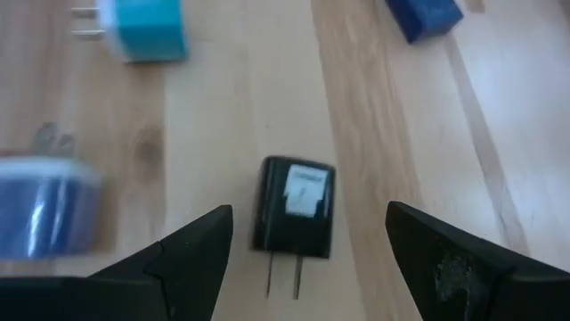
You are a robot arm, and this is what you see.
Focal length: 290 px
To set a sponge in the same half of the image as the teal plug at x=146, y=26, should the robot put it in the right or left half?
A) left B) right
A
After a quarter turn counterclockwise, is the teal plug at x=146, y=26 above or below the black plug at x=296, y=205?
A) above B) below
B
